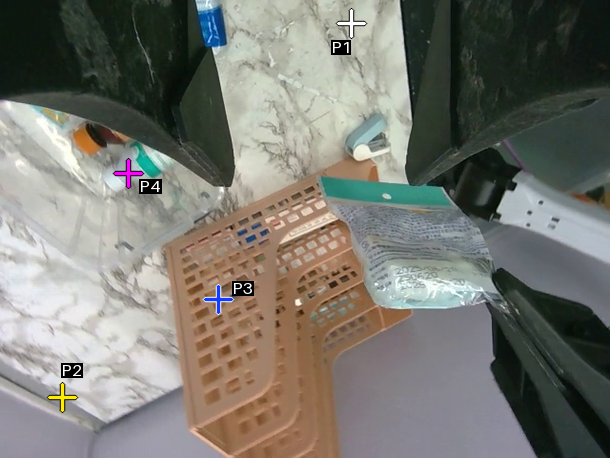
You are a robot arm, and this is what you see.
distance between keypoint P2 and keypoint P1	73.6cm
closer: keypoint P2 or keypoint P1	Keypoint P1
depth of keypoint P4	41.5cm
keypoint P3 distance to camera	43.2cm
